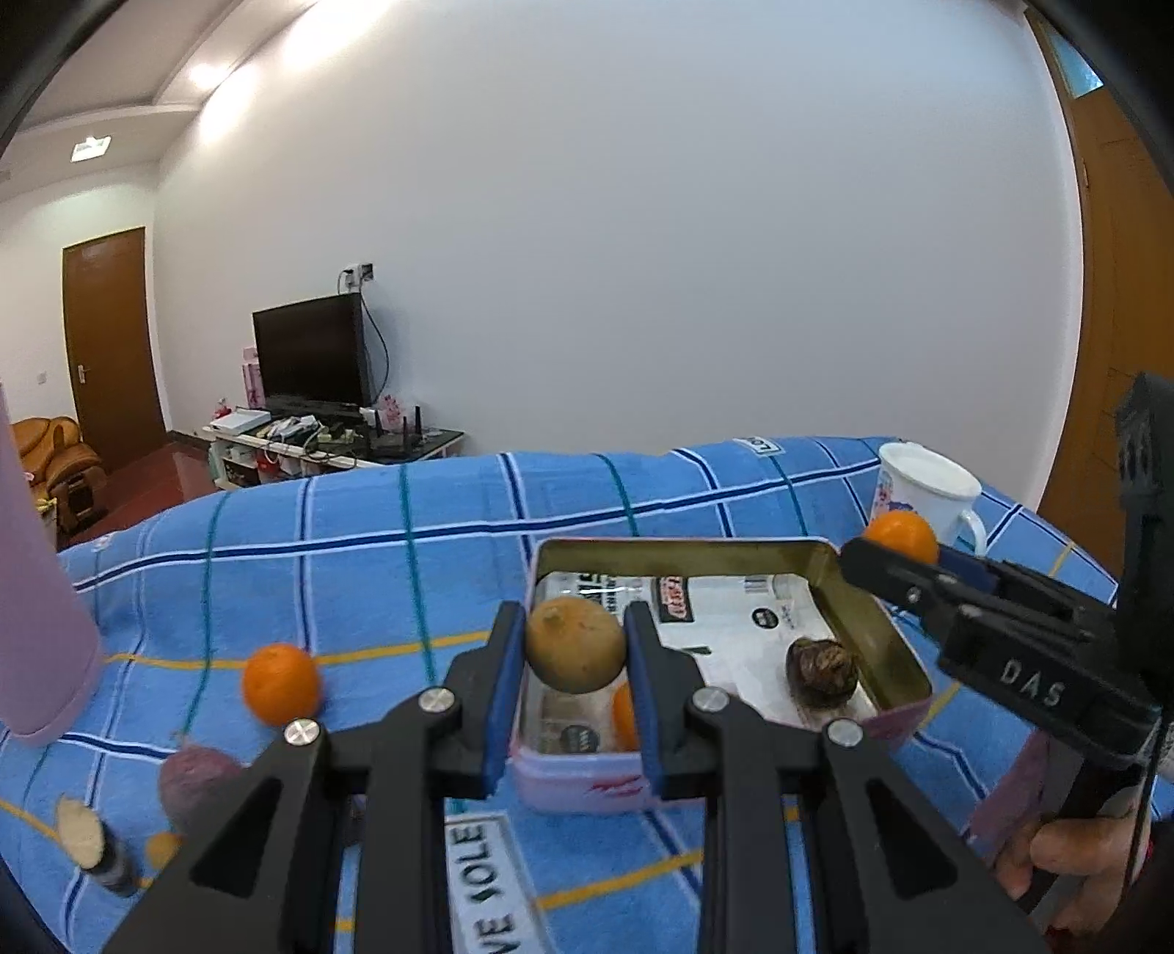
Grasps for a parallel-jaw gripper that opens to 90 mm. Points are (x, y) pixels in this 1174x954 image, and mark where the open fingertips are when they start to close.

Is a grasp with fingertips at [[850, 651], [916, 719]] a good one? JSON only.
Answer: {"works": false, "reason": "misses"}

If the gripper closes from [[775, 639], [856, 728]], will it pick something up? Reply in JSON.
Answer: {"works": true}

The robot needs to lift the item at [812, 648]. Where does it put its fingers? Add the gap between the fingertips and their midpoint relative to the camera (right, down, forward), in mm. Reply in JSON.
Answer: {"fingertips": [[784, 645], [848, 720]], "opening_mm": 65, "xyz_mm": [134, 100, 211]}

